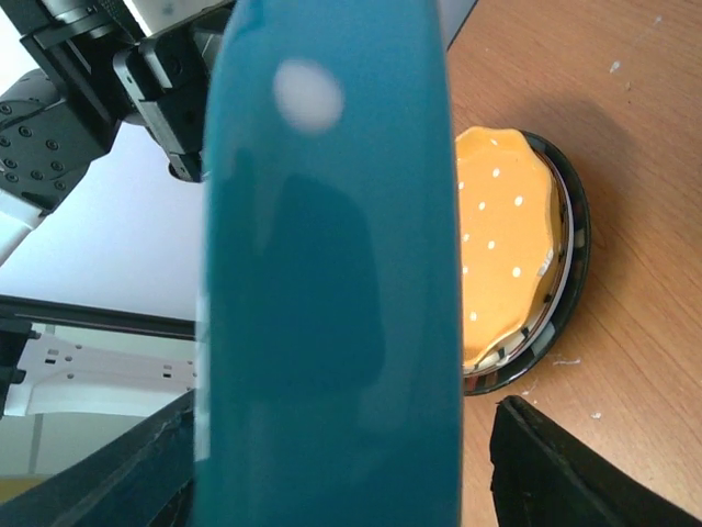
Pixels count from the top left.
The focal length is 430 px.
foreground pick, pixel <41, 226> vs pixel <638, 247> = pixel <638, 247>
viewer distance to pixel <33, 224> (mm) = 281
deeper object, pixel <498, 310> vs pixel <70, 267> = pixel <70, 267>
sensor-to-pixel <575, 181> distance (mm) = 284
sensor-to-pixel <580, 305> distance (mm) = 293
